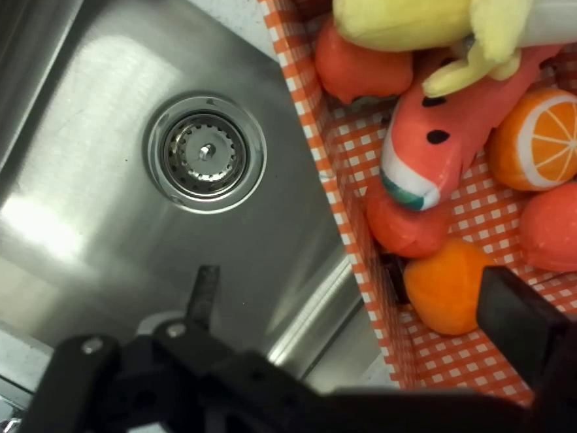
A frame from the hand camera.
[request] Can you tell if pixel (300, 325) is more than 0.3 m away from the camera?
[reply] Yes.
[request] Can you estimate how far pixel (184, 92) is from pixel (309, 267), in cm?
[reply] 21.3 cm.
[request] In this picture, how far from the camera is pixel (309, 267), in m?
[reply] 0.495 m.
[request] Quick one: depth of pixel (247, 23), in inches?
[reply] 11.3 in.
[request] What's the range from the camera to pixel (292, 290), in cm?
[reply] 50.0 cm.
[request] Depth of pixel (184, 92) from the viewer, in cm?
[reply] 44.8 cm.
